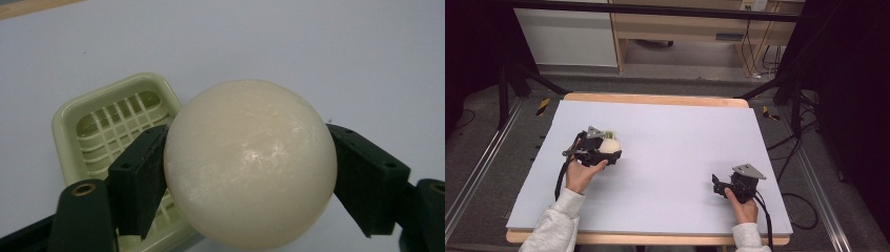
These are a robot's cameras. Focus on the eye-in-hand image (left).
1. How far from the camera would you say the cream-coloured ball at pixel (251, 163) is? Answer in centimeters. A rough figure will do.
7
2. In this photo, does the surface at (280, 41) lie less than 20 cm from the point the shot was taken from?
no
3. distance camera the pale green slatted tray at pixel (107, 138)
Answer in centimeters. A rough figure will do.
17
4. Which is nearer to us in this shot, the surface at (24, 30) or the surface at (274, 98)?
surface at (274, 98)
